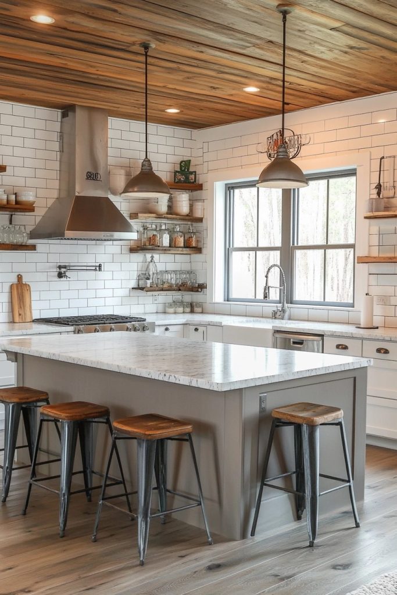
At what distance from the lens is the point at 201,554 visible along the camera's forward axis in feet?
10.8

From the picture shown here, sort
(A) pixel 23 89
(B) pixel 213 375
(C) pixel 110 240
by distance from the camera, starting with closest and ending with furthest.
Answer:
(B) pixel 213 375
(A) pixel 23 89
(C) pixel 110 240

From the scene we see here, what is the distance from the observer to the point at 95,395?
4270mm

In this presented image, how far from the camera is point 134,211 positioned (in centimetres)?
738

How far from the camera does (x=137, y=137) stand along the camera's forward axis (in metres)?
7.29

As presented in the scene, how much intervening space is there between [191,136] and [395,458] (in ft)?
14.3

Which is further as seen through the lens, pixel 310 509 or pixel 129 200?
pixel 129 200

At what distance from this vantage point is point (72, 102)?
6355mm

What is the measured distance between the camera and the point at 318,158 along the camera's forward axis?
6.46 m

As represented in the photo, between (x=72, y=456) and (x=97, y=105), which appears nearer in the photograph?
(x=72, y=456)

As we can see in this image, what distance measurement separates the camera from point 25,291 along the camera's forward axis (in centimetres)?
642

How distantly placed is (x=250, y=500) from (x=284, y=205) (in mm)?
4076

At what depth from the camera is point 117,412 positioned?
414 centimetres

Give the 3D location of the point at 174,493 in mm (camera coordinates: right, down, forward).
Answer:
(-129, 1063, 3625)

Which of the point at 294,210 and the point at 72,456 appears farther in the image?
the point at 294,210

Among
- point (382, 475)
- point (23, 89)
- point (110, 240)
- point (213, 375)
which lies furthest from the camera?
point (110, 240)

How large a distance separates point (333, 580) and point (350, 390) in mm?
1274

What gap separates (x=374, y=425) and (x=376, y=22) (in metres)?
3.07

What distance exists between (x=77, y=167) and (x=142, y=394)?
322cm

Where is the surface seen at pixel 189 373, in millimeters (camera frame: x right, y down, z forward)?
(-47, 383, 3381)

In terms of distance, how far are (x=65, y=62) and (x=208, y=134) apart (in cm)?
279

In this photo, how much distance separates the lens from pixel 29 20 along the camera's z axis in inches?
166

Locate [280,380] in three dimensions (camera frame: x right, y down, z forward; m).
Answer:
(0.42, 0.43, 3.46)
